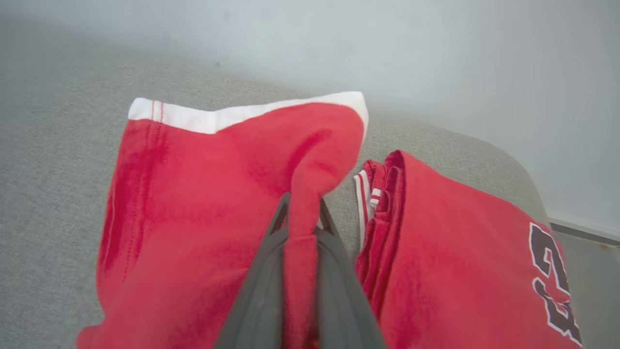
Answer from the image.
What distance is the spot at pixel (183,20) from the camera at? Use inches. 15.0
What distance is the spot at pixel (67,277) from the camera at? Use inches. 6.1
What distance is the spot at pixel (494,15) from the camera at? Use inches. 11.6
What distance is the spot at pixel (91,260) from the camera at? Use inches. 6.4
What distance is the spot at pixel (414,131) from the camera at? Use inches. 11.3
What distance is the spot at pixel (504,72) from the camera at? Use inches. 13.7
